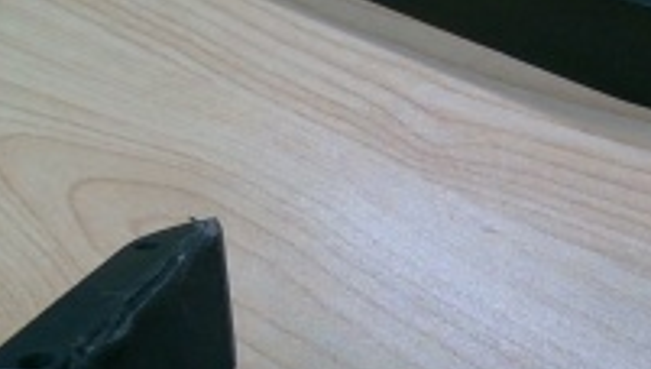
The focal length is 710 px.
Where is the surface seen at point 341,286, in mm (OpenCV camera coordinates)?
(4, 22, 153)

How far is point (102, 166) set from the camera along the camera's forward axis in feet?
0.613

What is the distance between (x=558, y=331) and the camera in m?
0.137

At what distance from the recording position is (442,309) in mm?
145

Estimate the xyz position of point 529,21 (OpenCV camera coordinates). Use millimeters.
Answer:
(52, -42, 176)

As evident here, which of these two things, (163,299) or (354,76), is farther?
(354,76)

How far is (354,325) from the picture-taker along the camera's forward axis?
14.7 cm

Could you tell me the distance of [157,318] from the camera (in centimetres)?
8.0

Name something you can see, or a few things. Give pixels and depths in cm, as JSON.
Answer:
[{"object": "tray wall", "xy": [506, 8], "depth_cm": 17.8}]

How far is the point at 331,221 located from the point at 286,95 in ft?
0.145

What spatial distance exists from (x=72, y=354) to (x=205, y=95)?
13.5cm

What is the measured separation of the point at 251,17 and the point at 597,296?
0.423 ft

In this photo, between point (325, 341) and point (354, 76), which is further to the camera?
point (354, 76)

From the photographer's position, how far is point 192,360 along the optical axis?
0.285 ft

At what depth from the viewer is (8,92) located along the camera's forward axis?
0.687 ft

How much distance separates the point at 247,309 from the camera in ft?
0.505

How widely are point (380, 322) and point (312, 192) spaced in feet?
0.127

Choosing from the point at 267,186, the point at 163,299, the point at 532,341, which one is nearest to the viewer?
the point at 163,299
